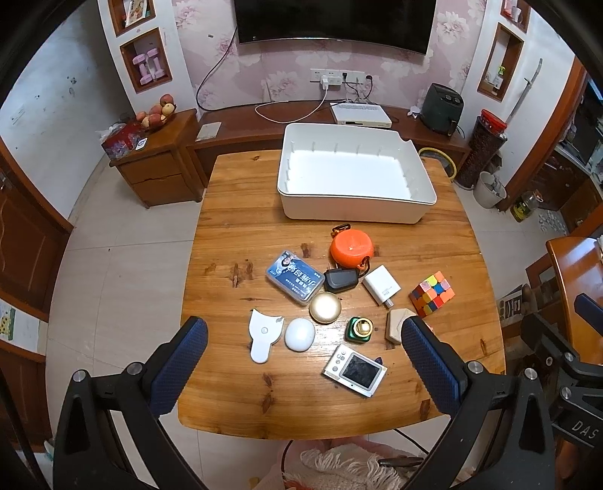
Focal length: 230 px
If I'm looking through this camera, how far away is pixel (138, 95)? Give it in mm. 915
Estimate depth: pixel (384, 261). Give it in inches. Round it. 17
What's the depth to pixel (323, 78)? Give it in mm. 1081
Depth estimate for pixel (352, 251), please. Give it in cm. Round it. 38
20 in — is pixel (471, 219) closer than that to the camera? No.
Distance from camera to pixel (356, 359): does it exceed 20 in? No.
